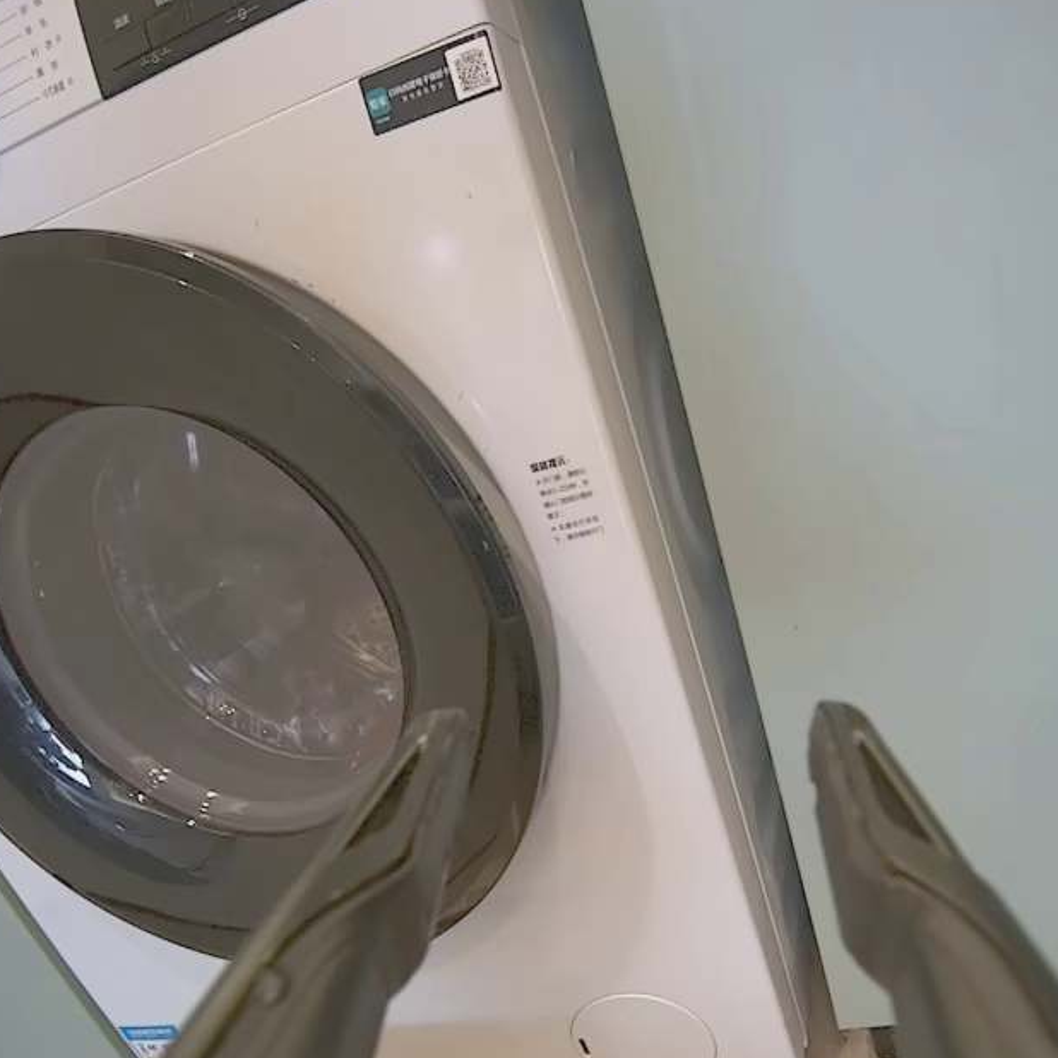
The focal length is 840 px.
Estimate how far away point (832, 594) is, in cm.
46.8
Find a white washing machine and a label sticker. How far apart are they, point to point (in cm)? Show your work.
White washing machine: pixel (149, 273), depth ≈ 41.7 cm
Label sticker: pixel (447, 76), depth ≈ 38.8 cm
Difference across the image ≈ 17.7 cm
Depth difference = 41.7 − 38.8 = 2.9 cm
Straight-line distance = √(difference across the image² + depth difference²) = √(17.7² + 2.9²) = 17.9 cm
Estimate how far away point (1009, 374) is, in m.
0.412
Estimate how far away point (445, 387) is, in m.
0.443
